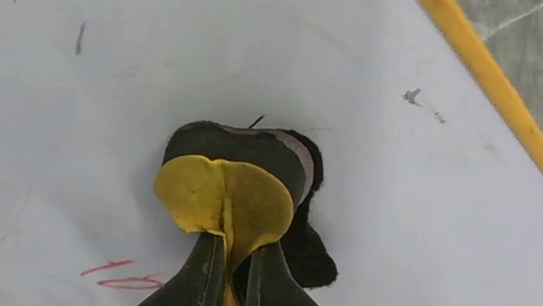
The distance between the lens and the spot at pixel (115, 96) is 13.2 centimeters.
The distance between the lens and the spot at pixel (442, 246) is 17.5 centimeters.
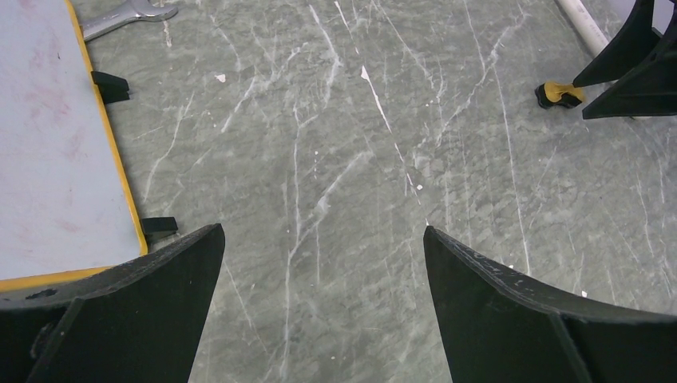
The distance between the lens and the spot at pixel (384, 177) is 39.9 centimeters.
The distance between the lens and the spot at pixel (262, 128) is 37.8 centimeters.
